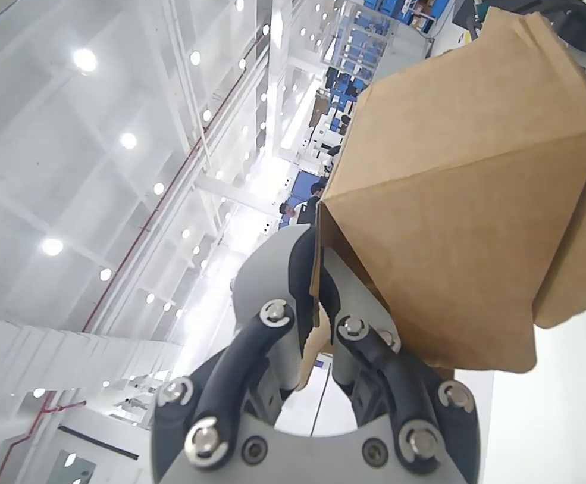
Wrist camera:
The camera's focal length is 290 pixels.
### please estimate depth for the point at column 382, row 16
518 cm

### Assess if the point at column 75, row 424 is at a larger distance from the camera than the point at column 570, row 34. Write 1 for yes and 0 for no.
1

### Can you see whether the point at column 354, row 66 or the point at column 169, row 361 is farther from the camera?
The point at column 169, row 361

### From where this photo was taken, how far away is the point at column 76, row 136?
446 cm

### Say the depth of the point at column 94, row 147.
475 cm

